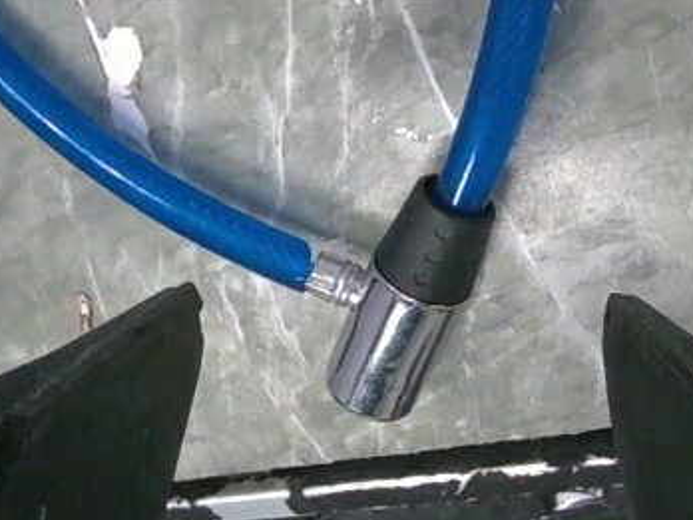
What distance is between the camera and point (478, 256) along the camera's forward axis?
19.3cm

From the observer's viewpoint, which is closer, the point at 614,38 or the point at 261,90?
the point at 614,38

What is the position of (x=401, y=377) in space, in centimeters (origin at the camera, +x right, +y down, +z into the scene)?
(1.3, 2.8, 20.7)

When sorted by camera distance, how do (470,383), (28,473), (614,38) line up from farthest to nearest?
(470,383)
(614,38)
(28,473)

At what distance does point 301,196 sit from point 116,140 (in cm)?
4.8

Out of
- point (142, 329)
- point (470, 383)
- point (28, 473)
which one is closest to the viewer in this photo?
point (28, 473)

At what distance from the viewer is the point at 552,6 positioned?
0.545ft

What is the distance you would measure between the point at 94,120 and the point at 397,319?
98 millimetres

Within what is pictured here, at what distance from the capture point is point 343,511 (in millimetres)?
265

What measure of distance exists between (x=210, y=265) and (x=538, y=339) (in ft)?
0.297

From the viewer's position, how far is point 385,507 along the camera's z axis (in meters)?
0.259

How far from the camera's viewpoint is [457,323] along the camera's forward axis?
0.222 metres

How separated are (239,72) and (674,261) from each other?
0.112 meters

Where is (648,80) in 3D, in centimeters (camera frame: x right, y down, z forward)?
(6.4, -3.8, 17.7)

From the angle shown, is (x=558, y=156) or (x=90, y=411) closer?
(x=90, y=411)

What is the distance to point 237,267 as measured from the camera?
238 millimetres

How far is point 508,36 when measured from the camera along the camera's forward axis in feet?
0.554

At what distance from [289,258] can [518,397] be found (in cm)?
7.1

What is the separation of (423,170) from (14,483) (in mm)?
134

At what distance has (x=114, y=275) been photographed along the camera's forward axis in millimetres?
254

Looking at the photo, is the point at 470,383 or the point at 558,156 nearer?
the point at 558,156

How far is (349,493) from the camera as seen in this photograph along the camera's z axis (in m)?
0.261

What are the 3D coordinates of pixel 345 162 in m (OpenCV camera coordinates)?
(0.000, -0.024, 0.211)
